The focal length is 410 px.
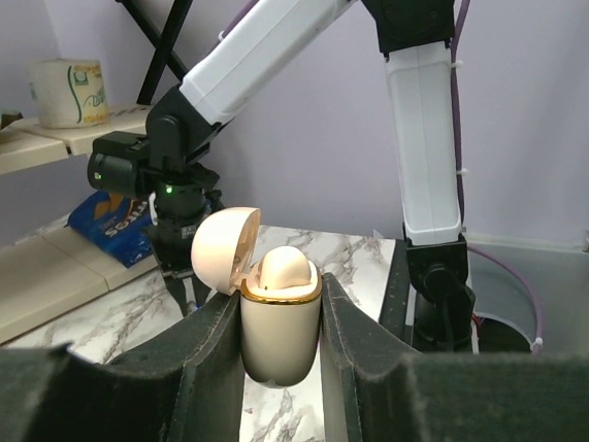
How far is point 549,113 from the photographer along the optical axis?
0.617m

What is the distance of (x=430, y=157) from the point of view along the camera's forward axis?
0.376 metres

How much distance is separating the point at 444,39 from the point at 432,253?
20.1 centimetres

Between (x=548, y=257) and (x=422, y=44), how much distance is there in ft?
1.617

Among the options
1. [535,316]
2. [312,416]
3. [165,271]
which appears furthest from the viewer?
[535,316]

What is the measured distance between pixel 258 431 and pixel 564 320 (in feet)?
1.360

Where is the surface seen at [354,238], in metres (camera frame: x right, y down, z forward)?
(0.110, 0.032, 0.741)

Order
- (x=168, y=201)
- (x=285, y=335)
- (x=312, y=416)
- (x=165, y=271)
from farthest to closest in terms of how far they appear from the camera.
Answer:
(x=165, y=271)
(x=168, y=201)
(x=312, y=416)
(x=285, y=335)

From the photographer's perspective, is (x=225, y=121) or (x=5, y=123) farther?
(x=5, y=123)

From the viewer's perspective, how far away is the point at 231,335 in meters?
0.096

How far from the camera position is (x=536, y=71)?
0.601m

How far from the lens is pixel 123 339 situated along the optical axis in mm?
112

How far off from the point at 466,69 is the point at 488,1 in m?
0.094

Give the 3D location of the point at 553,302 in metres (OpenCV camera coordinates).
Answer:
(0.361, 0.114, 0.549)

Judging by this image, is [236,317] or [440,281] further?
[440,281]

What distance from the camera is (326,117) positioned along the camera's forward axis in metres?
0.731

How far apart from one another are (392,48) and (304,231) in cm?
46.6

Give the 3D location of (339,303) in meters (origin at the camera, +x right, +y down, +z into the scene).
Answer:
(0.012, 0.022, 0.106)

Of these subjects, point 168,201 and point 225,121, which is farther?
point 168,201

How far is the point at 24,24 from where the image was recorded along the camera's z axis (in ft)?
2.509

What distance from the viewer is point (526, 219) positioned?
0.691 meters

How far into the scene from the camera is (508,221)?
703 millimetres
